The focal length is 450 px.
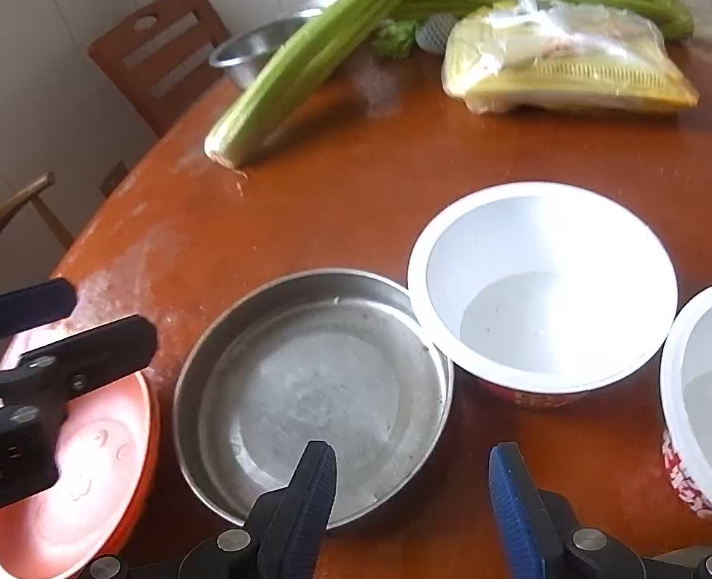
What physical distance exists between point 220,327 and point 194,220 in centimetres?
15.5

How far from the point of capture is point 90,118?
103.3 centimetres

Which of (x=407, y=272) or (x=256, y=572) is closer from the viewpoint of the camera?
(x=256, y=572)

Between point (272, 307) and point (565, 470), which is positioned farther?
point (272, 307)

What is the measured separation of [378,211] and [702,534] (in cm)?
26.1

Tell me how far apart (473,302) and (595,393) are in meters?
0.07

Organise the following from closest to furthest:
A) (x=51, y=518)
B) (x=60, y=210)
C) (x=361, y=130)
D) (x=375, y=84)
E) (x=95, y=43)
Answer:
(x=51, y=518) < (x=361, y=130) < (x=375, y=84) < (x=95, y=43) < (x=60, y=210)

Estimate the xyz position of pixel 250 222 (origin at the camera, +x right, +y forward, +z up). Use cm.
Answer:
(-7.9, 32.8, 5.1)

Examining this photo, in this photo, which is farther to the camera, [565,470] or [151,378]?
[151,378]

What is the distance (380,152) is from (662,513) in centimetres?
30.6

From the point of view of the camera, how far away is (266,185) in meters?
0.35

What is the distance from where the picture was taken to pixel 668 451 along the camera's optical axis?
138mm

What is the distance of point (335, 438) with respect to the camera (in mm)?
198

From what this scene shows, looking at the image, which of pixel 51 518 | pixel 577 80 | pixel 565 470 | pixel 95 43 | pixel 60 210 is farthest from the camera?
pixel 60 210

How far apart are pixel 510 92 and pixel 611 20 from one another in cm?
16.3

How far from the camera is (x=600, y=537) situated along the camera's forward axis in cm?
6.7

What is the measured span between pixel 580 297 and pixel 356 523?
5.89 inches

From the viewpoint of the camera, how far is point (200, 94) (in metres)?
1.08

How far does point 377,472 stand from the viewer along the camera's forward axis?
0.18m

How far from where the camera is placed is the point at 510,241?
211 millimetres

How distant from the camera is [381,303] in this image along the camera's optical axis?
9.13 inches

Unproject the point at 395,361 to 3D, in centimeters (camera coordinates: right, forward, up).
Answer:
(1.9, 21.5, -3.5)

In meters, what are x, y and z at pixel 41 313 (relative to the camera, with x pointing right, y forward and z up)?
(-0.141, 0.165, -0.006)
